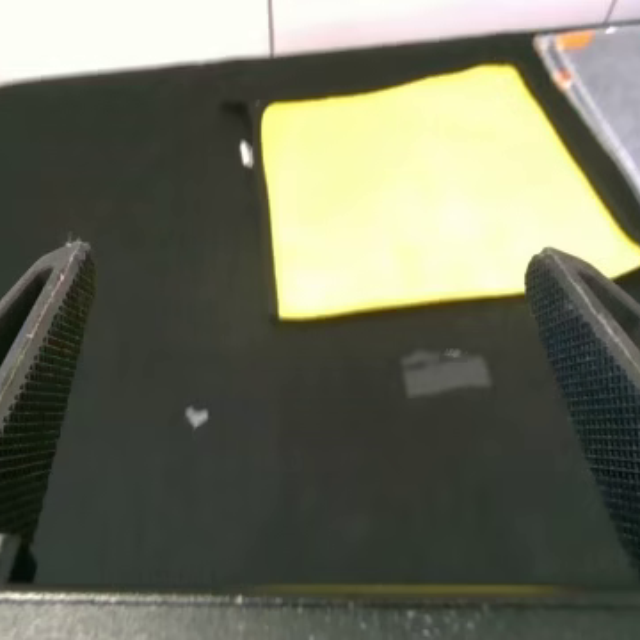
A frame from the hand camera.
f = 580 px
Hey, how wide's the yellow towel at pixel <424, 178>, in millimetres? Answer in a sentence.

The real-world width of the yellow towel at pixel <424, 178> is close to 281mm.

